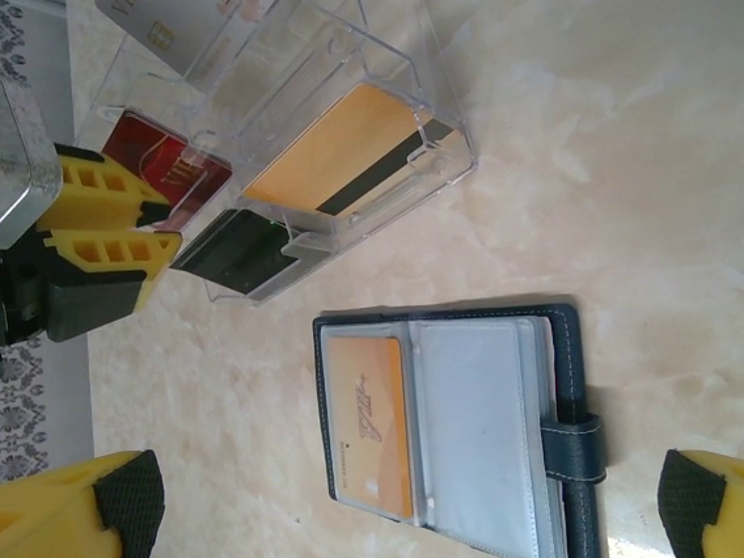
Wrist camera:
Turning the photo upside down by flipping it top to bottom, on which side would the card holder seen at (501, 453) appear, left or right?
right

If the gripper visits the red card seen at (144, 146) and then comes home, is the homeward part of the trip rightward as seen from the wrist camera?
yes

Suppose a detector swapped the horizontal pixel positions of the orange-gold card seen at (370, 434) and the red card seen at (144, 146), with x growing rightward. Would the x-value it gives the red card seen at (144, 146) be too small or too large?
too large

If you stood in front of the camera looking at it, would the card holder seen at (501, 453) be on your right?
no

